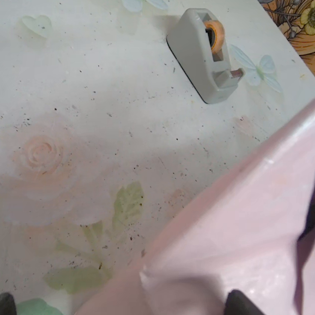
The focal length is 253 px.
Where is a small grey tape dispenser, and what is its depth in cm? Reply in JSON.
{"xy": [206, 52], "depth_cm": 33.3}
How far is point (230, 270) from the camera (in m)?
0.10
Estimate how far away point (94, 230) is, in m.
0.22
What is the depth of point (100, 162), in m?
0.25
